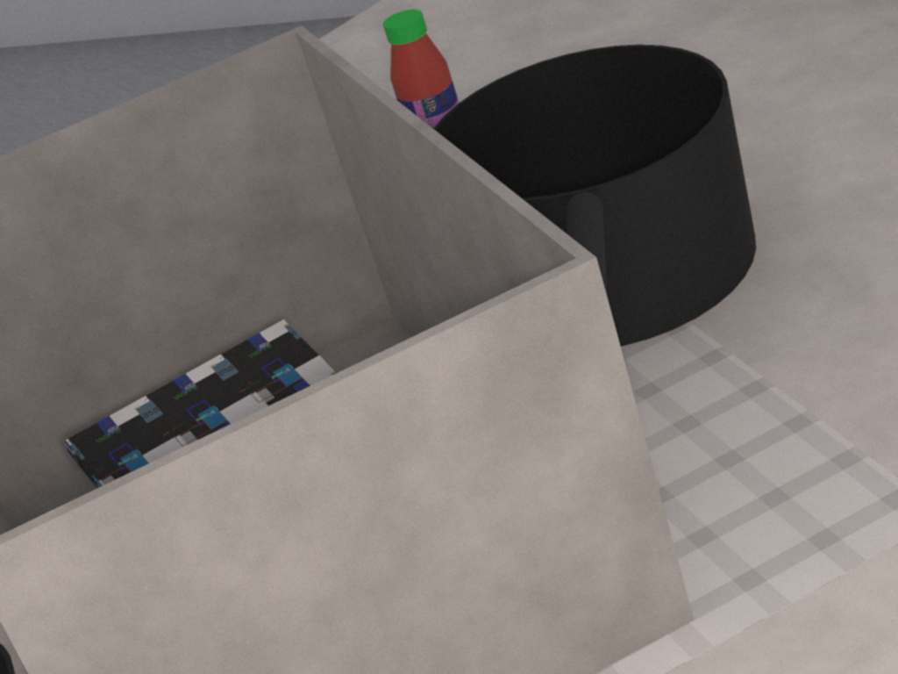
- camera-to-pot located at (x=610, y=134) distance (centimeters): 130
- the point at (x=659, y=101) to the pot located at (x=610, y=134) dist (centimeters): 5
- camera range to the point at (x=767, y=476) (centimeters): 102
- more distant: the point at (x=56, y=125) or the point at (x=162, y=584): point at (x=56, y=125)
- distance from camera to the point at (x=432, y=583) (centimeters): 87
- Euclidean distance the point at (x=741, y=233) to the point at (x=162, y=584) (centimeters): 52
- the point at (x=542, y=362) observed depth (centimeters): 84
